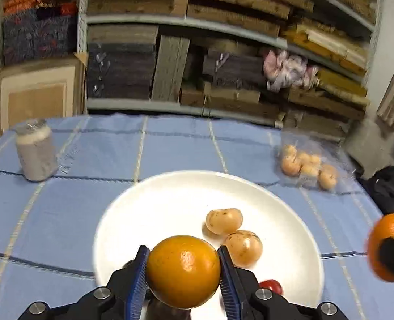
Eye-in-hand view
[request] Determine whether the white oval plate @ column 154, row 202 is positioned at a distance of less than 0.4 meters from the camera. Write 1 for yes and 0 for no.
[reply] 1
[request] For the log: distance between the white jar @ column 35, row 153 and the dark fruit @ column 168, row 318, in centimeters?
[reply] 29.2 centimeters
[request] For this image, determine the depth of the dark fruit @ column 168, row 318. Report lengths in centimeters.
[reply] 14.5 centimeters
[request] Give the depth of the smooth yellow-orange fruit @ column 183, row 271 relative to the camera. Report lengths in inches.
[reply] 3.5 inches
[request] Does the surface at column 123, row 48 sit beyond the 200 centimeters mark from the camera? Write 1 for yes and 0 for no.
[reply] 0
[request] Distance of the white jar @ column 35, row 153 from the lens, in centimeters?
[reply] 27.1 centimeters
